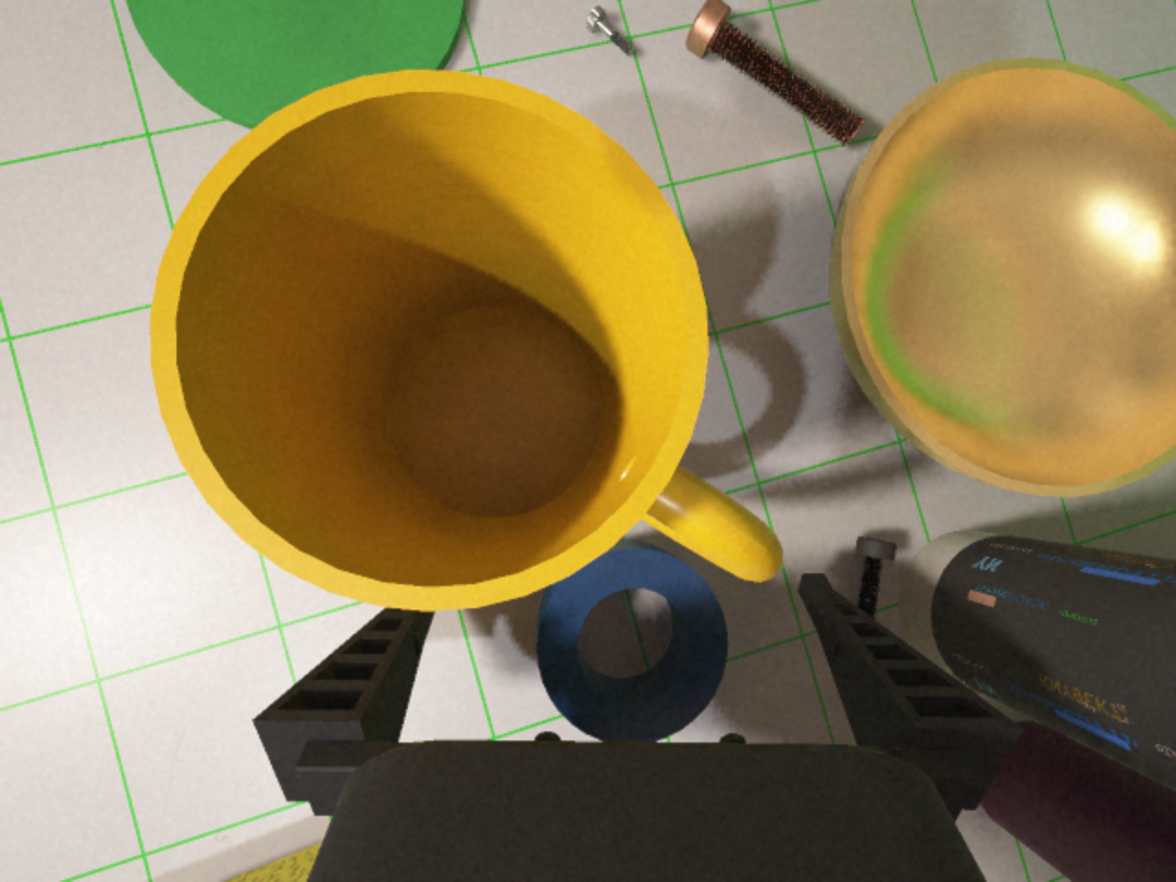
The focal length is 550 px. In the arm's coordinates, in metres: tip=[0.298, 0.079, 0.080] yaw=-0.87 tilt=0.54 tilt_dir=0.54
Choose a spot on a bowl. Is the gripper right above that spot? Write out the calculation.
Bowl: pixel (1018, 276)
Going straight down, the gripper lands at: (615, 573)
Error right in the picture ≈ 0.138 m
Error up in the picture ≈ 0.101 m
Picture right, in the arm's axes = (cos(yaw), sin(yaw)) = (cos(-0.87), sin(-0.87)) = (0.645, -0.764)
Picture up, in the arm's axes = (-sin(yaw), cos(yaw)) = (0.764, 0.645)
Move = error right · picture right + error up · picture up = 0.138 · (0.645, -0.764) + 0.101 · (0.764, 0.645) = (0.166, -0.040) m
Target = tip + move = (0.298, 0.079) + (0.166, -0.040) = (0.464, 0.039) m
Length of the move = √(0.166² + (-0.040)²) = 0.171 m
Lined up (within 0.02 m)? 0.171 ≥ 0.02, so no
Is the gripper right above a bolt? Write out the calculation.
Bolt: pixel (871, 570)
Going straight down, the gripper lands at: (615, 573)
Error right in the picture ≈ 0.081 m
Error up in the picture ≈ 0.003 m
Picture right, in the arm's axes = (cos(yaw), sin(yaw)) = (cos(-0.87), sin(-0.87)) = (0.645, -0.764)
Picture up, in the arm's axes = (-sin(yaw), cos(yaw)) = (0.764, 0.645)
Move = error right · picture right + error up · picture up = 0.081 · (0.645, -0.764) + 0.003 · (0.764, 0.645) = (0.055, -0.060) m
Target = tip + move = (0.298, 0.079) + (0.055, -0.060) = (0.353, 0.019) m
Length of the move = √(0.055² + (-0.060)²) = 0.081 m
Lined up (within 0.02 m)? 0.081 ≥ 0.02, so no
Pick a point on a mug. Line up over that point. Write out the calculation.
Mug: pixel (438, 346)
Going straight down, the gripper lands at: (615, 573)
Error right in the picture ≈ -0.056 m
Error up in the picture ≈ 0.070 m
Picture right, in the arm's axes = (cos(yaw), sin(yaw)) = (cos(-0.87), sin(-0.87)) = (0.645, -0.764)
Picture up, in the arm's axes = (-sin(yaw), cos(yaw)) = (0.764, 0.645)
Move = error right · picture right + error up · picture up = -0.056 · (0.645, -0.764) + 0.070 · (0.764, 0.645) = (0.017, 0.088) m
Target = tip + move = (0.298, 0.079) + (0.017, 0.088) = (0.315, 0.167) m
Length of the move = √(0.017² + 0.088²) = 0.090 m
Lined up before moving (within 0.02 m)? 0.090 ≥ 0.02, so no
